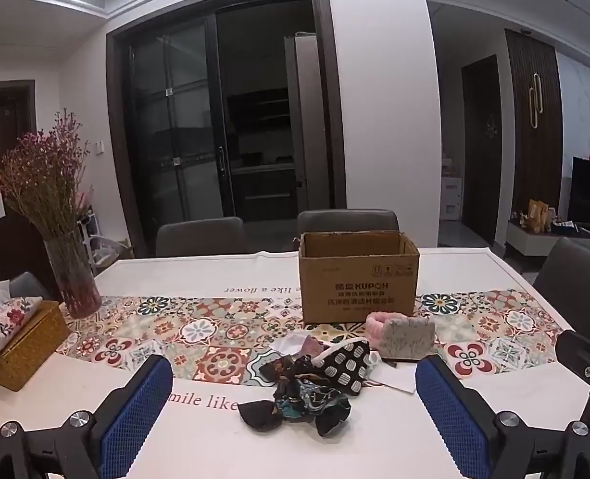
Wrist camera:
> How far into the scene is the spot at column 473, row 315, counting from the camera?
0.56 metres.
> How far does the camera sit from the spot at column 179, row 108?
1.75 metres.
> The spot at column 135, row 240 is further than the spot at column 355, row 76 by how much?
0.53 metres.
